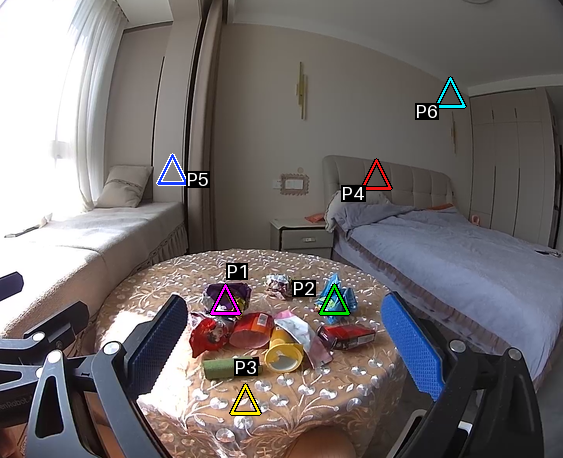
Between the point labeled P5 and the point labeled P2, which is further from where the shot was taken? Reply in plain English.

In terms of distance to the camera, between the point labeled P2 and the point labeled P5 the larger belongs to the point labeled P5.

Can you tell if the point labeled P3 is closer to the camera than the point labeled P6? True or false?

true

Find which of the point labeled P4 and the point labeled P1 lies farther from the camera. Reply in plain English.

Comparing how far the point labeled P4 and the point labeled P1 are from the camera, the farther is the point labeled P4.

